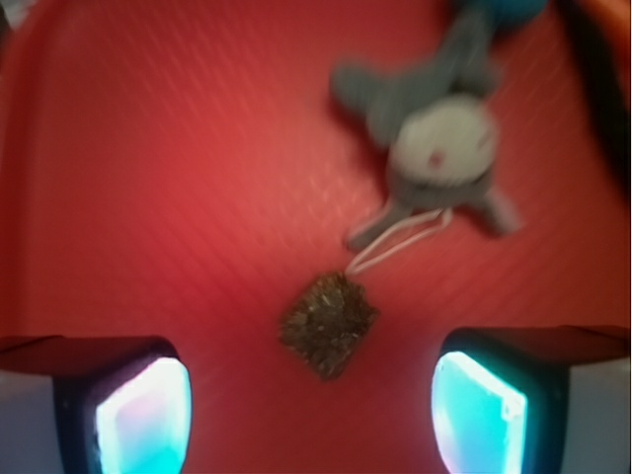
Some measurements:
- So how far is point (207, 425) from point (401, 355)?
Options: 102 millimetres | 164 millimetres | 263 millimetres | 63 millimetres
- 102 millimetres
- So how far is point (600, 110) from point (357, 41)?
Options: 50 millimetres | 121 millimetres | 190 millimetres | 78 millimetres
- 121 millimetres
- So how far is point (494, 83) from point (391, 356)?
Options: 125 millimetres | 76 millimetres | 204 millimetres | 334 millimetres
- 125 millimetres
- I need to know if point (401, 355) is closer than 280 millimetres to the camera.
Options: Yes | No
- Yes
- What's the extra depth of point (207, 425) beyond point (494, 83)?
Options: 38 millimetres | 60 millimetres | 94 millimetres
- 38 millimetres
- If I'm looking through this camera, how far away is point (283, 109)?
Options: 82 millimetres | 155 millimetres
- 155 millimetres
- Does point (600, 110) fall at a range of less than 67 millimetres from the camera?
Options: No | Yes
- No
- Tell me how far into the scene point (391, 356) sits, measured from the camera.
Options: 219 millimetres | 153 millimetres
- 153 millimetres
